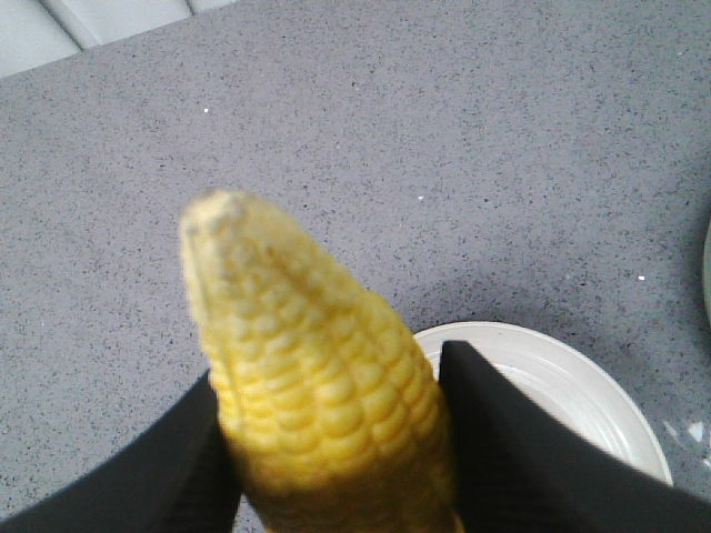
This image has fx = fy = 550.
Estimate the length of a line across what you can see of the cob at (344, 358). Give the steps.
Actual size: about 3.6 cm
Opposite edges: (215, 391), (415, 341)
Apparent size = sqrt((415 - 215)^2 + (391 - 341)^2) = 206 px
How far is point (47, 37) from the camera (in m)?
0.539
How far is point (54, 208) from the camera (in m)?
0.495
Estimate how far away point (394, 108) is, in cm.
46.5
